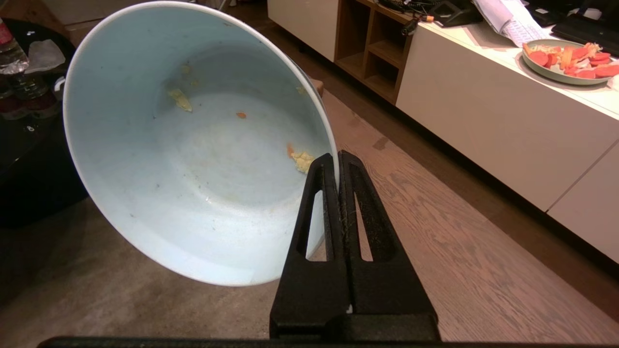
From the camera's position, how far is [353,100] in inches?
55.39

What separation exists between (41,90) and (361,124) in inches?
39.95

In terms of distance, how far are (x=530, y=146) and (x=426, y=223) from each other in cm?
35.6

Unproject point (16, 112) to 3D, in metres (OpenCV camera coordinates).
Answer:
(-0.636, -0.139, 0.679)

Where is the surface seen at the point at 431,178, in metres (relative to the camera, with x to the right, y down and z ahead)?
(0.437, 0.010, 1.099)

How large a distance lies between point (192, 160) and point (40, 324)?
2.785 ft

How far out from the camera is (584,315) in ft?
2.648

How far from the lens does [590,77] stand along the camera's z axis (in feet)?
2.413

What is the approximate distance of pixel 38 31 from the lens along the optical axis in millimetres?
806

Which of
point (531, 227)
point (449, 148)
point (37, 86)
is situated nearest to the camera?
point (37, 86)

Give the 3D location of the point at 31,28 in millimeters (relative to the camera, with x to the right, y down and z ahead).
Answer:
(-714, -382, 805)

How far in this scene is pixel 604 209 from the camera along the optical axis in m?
0.762

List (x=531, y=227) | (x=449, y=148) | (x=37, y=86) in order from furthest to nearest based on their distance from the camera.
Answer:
(x=449, y=148) → (x=531, y=227) → (x=37, y=86)

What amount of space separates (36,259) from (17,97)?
0.443 meters

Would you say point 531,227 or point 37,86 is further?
point 531,227

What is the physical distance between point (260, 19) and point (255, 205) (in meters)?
1.998

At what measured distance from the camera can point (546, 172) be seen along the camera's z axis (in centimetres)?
83.6

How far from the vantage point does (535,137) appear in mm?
818

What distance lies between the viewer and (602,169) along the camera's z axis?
0.728 metres

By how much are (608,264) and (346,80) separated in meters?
1.175

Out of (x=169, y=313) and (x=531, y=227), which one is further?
(x=531, y=227)

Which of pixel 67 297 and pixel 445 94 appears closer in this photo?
pixel 67 297

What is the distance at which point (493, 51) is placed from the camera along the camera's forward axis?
2.803 feet
